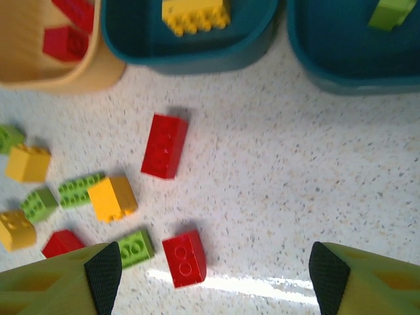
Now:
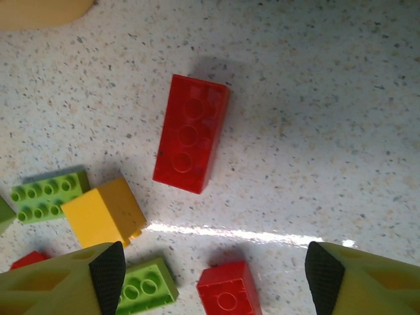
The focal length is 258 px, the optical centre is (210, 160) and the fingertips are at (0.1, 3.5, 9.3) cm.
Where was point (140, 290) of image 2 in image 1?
[129, 252]
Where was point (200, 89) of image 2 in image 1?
[167, 121]
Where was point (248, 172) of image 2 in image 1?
[198, 171]
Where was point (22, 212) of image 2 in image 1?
[63, 199]
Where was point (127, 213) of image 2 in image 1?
[125, 195]
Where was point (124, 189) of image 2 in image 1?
[125, 181]
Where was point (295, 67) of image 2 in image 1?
[223, 109]
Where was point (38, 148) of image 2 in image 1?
[78, 161]
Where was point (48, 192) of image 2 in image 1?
[81, 186]
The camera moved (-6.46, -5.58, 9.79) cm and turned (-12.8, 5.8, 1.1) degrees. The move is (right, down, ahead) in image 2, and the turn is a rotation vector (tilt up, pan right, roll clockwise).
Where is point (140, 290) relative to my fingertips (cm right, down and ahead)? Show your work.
In image 1: (129, 252)
Lens distortion: small
With the camera's turn undone = (129, 252) rotated by (12.8, -5.8, -1.1) degrees = (106, 195)
Parallax in y = 195 - 290 = -95 px
Pixels from centre = 195 - 160 = 35 px
Depth = (focal length * move down - pixels from centre * move ahead) / parallax = (258 * (-5.58) - 35 * 9.79) / (-95) = (-1439.64 - 342.65) / (-95) = -1782.29 / (-95) = 18.8 cm
Right of the camera = (x - centre x) * depth / focal length = (140 - 210) * 18.8 / 258 = -5.1 cm
Down from the camera = (y - centre y) * depth / focal length = (290 - 160) * 18.8 / 258 = 9.5 cm
From the fingertips = (right, down, depth) - fingertips = (-5.1, 9.5, 18.8) - (0.1, 3.5, 9.3) = (-5.2, 6.0, 9.5) cm
Is that point where the fingertips would close? no
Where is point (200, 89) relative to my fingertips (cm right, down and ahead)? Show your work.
In image 1: (167, 121)
Lens distortion: small
With the camera's turn undone = (167, 121) rotated by (12.8, -5.8, -1.1) degrees = (134, 58)
Parallax in x = 134 - 200 = -66 px
Pixels from centre = 134 - 210 = -76 px
Depth = (focal length * move right - pixels from centre * move ahead) / parallax = (258 * (-6.46) - (-76) * 9.79) / (-66) = (-1666.68 - (-744.04)) / (-66) = -922.64 / (-66) = 14.0 cm
Right of the camera = (x - centre x) * depth / focal length = (200 - 210) * 14.0 / 258 = -0.5 cm
Down from the camera = (y - centre y) * depth / focal length = (89 - 160) * 14.0 / 258 = -3.9 cm
From the fingertips = (right, down, depth) - fingertips = (-0.5, -3.9, 14.0) - (0.1, 3.5, 9.3) = (-0.6, -7.4, 4.7) cm
Is that point where the fingertips would close? no
